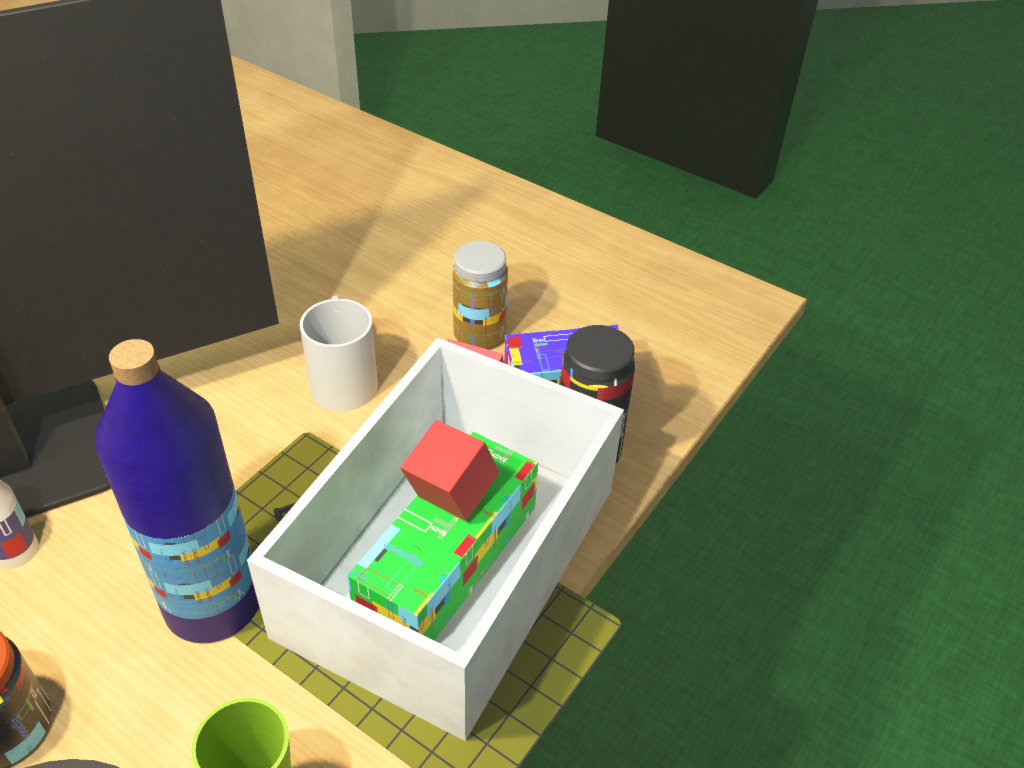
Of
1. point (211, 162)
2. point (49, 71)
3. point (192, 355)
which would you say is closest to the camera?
point (49, 71)

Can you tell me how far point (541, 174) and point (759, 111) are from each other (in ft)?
1.914

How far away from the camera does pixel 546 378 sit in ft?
3.467

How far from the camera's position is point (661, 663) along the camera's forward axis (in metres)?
1.738

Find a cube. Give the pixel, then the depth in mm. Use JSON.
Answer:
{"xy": [450, 469], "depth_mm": 875}

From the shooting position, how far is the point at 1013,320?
7.820 ft

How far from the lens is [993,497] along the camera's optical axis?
2.012 meters

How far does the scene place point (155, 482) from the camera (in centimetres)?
74.5

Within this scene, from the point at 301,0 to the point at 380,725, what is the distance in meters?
1.950

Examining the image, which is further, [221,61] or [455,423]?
[455,423]

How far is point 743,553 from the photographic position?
74.87 inches

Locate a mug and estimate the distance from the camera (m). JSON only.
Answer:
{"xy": [340, 364], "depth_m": 1.056}

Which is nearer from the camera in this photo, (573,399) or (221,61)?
(221,61)

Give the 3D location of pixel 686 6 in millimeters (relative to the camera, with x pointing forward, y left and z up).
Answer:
(2484, -422, 913)

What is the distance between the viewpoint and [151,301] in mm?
995

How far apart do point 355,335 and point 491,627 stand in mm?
434

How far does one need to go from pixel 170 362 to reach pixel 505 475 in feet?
1.440

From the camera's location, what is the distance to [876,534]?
194.1 cm

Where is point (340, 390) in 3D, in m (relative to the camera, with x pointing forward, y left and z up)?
(1.082, 0.181, -0.007)
